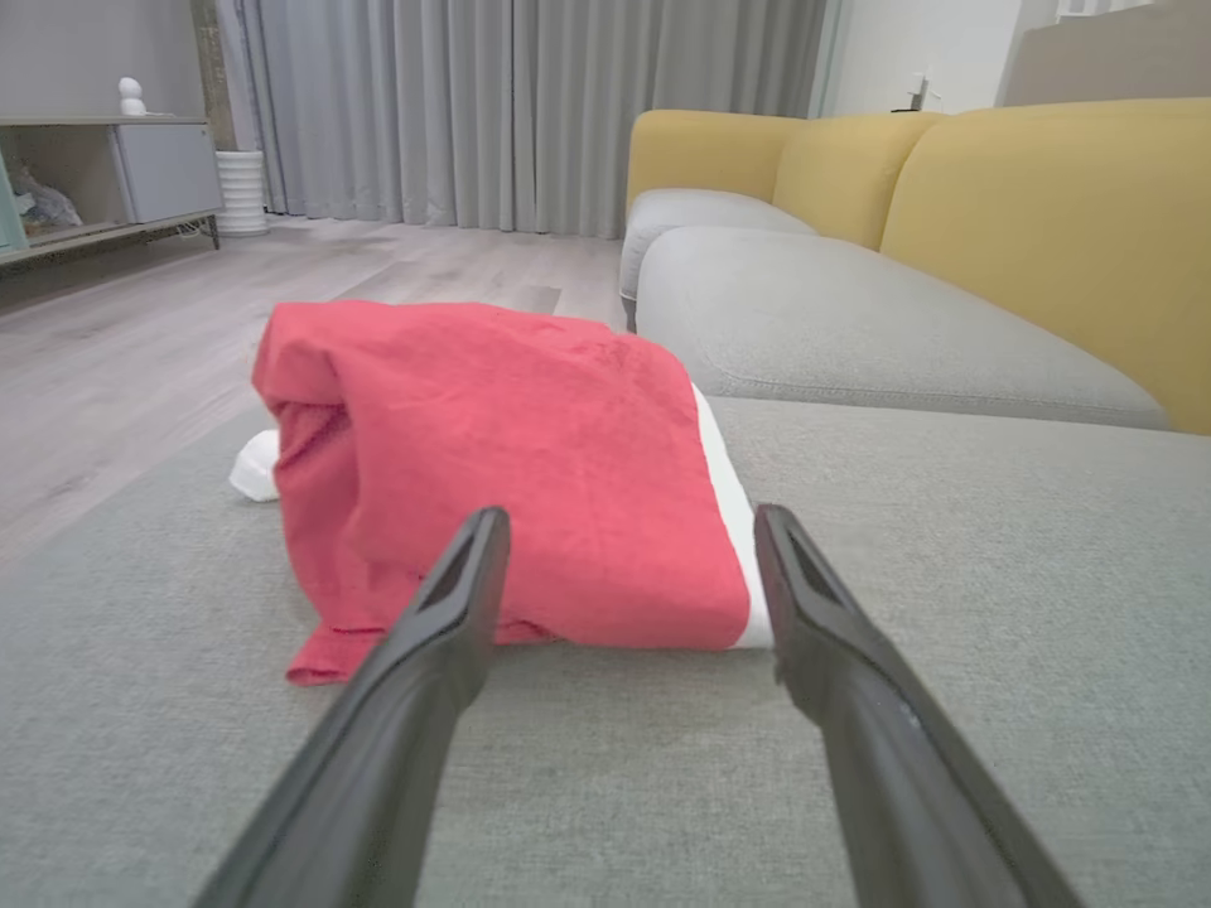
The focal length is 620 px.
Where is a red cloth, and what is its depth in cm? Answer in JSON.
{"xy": [454, 407], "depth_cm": 20.0}
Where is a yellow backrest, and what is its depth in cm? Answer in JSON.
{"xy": [1200, 231], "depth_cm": 69.6}
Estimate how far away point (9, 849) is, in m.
0.16
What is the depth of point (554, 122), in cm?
326.1
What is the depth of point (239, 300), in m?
1.88
